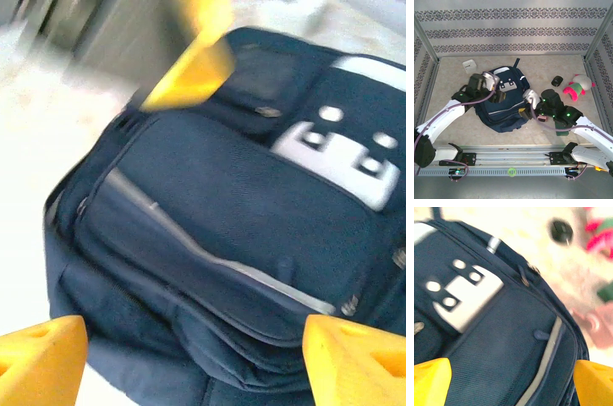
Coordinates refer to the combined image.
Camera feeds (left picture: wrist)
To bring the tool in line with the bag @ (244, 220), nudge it right.
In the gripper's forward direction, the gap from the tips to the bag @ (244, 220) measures 18.0 cm.
